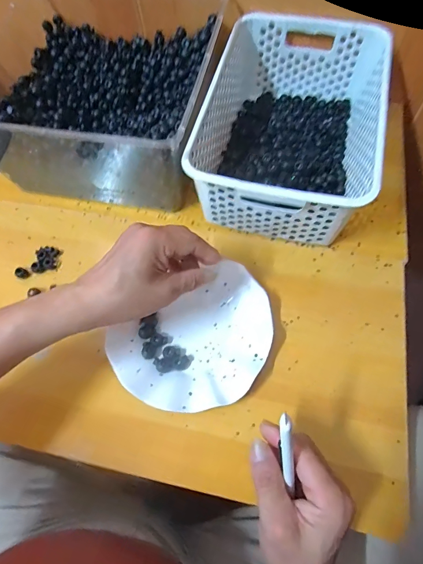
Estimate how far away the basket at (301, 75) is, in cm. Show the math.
Endpoints: (288, 14), (288, 241)
Actual size ≈ 30.5 cm
Apparent size = 241 - 14 = 227 px
Focal length ≈ 350 px
Depth = focal length × actual size / apparent size = 350 × 30.5 / 227 = 47.0 cm
